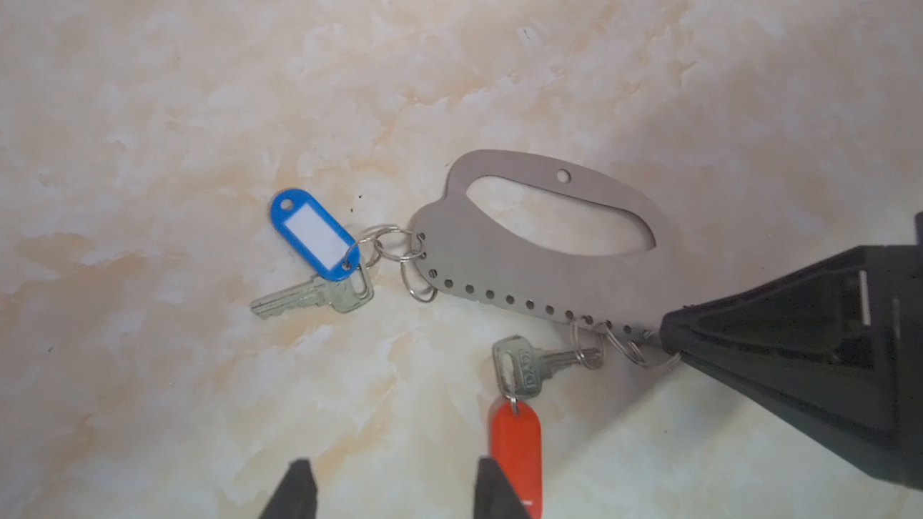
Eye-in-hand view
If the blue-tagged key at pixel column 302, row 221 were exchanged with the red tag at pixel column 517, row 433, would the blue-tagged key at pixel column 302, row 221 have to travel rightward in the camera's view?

Yes.

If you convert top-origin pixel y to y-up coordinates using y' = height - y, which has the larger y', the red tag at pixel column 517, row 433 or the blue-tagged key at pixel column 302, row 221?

The blue-tagged key.

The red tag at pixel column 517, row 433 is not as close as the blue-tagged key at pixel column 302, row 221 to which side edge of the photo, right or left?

Left.

